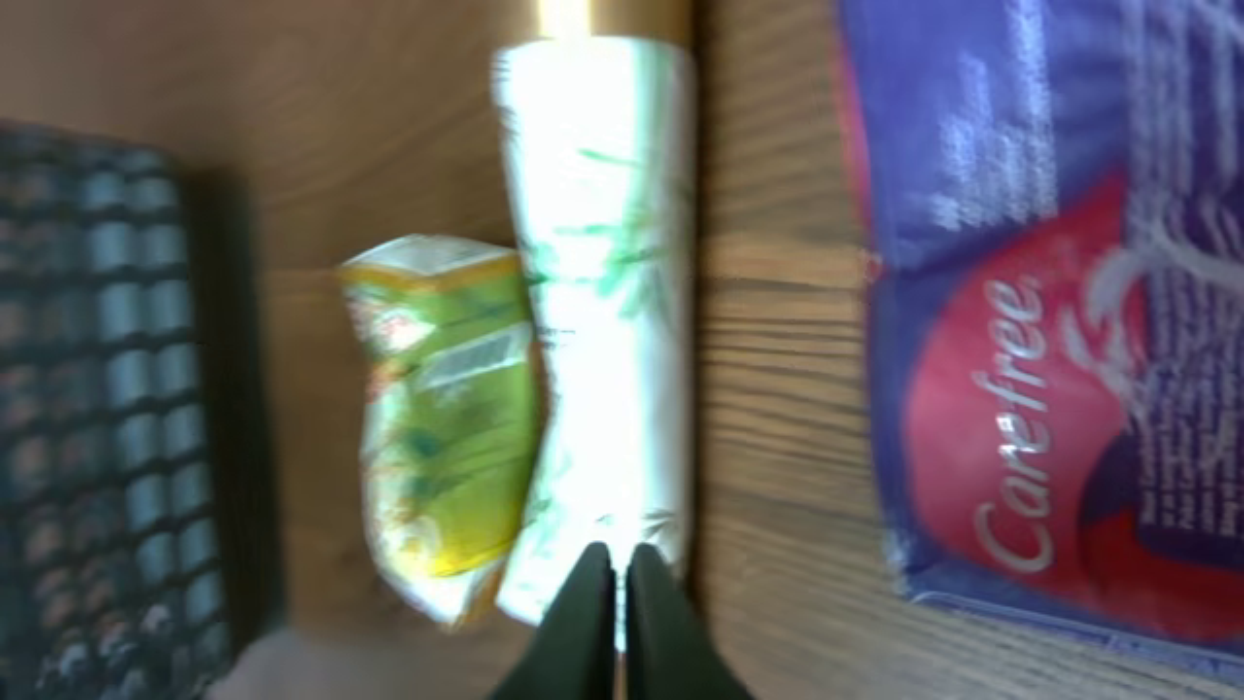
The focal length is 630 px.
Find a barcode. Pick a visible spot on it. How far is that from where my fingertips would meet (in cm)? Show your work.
Where the fingertips would meet: pixel (615, 578), depth ≈ 9.5 cm
Barcode: pixel (490, 352), depth ≈ 21.5 cm
Ahead = object depth - fingertip depth = 21.5 - 9.5 = 12.0 cm
Right of the fingertips ≈ -4.3 cm
Down from the fingertips ≈ -3.3 cm
Distance = √(ahead² + right² + down²) = √(12.0² + (-4.3)² + (-3.3)²) = 13.2 cm
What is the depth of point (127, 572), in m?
0.36
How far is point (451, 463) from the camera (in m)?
0.21
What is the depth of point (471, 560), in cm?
21.8
